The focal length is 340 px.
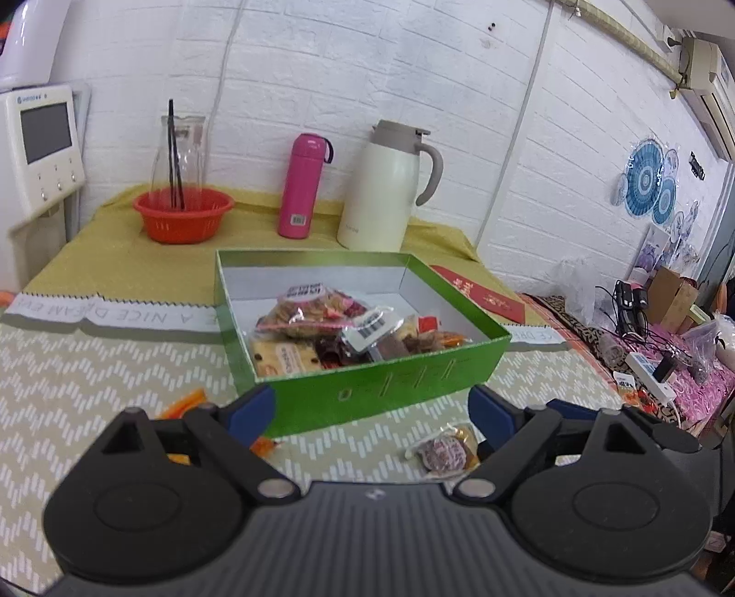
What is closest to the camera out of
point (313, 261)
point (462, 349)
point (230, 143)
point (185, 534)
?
point (185, 534)

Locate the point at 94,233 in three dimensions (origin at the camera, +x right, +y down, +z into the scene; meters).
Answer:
(-0.494, -0.125, 0.431)

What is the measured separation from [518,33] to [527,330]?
0.701m

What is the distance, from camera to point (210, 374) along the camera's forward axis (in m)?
0.286

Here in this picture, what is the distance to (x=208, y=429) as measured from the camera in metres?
0.079

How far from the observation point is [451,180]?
75.1 cm

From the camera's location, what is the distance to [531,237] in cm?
90.9

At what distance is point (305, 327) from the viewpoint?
0.291 meters

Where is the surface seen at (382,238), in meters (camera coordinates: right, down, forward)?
(0.007, -0.127, 0.645)

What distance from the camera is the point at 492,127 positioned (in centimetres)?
70.3

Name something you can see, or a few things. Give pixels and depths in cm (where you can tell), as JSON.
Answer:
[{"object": "loose wrapped snack", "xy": [443, 453], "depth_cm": 25.0}, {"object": "green box", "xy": [381, 386], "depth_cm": 27.9}, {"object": "pink bottle", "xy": [301, 188], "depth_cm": 59.1}, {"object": "cream thermos jug", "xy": [386, 184], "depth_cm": 59.7}, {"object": "glass carafe", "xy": [191, 168]}, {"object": "red envelope", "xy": [483, 294]}]

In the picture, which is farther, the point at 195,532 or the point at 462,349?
the point at 462,349

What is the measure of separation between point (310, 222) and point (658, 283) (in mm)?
1489

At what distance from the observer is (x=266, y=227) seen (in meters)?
0.637

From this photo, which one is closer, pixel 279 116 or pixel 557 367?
pixel 557 367

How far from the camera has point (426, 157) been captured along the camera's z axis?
709 millimetres

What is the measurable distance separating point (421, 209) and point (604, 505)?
772 millimetres

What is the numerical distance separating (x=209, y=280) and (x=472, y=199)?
0.632m
